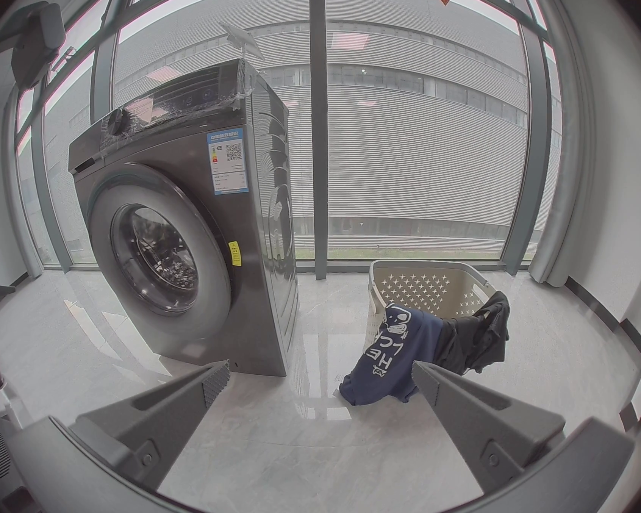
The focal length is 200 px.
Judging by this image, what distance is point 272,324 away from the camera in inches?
18.59

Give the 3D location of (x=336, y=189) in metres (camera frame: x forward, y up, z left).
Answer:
(1.092, 0.382, -0.094)

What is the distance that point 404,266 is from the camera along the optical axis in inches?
24.56

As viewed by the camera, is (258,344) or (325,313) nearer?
(258,344)

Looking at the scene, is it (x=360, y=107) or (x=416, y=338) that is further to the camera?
(x=360, y=107)

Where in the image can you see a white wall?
[633,200]

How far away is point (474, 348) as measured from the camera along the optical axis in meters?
0.400

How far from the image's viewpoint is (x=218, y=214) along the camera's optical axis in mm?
344

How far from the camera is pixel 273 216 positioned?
0.458m

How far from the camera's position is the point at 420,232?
1200 millimetres

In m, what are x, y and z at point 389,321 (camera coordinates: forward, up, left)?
(0.410, -0.142, -0.153)

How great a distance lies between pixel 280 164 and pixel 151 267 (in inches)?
20.29

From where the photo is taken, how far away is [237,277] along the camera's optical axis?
1.338ft

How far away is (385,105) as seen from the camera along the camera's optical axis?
0.878m

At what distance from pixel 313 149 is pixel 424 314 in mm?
814

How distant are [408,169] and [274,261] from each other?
0.976m

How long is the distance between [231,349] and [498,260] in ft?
6.127

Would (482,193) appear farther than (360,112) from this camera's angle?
Yes
